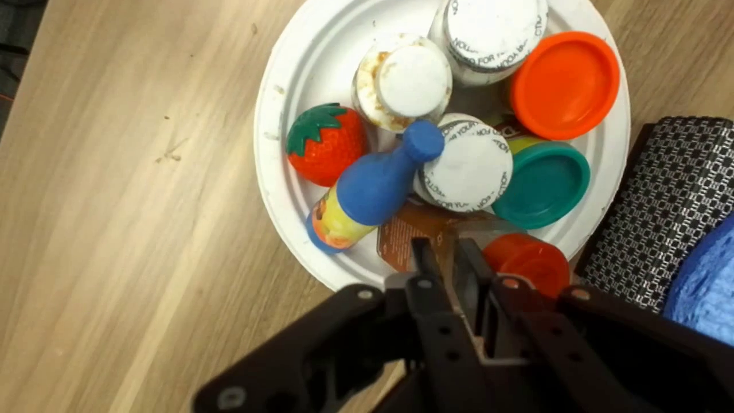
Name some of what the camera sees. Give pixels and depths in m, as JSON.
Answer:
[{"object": "round white plate", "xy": [304, 74], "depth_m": 0.234}]

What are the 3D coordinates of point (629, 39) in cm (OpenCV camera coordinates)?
(15.8, -10.3, 25.5)

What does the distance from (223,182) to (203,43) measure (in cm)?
8.0

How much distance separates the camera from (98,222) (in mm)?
260

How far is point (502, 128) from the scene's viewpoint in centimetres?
23.5

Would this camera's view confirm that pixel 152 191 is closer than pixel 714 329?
No

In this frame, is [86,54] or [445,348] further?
[86,54]

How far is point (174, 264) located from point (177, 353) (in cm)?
6.4

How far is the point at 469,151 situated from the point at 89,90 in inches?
8.57

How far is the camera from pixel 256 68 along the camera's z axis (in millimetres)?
245

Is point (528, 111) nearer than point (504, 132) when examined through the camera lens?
Yes

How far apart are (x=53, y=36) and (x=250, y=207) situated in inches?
5.59

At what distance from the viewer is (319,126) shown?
0.21 meters

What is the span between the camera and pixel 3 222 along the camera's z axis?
0.841 ft

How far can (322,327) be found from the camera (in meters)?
0.10

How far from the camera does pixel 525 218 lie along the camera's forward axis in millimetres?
227

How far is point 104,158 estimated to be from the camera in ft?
0.82

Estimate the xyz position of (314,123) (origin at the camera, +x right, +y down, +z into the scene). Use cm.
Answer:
(-2.8, -4.3, 21.3)
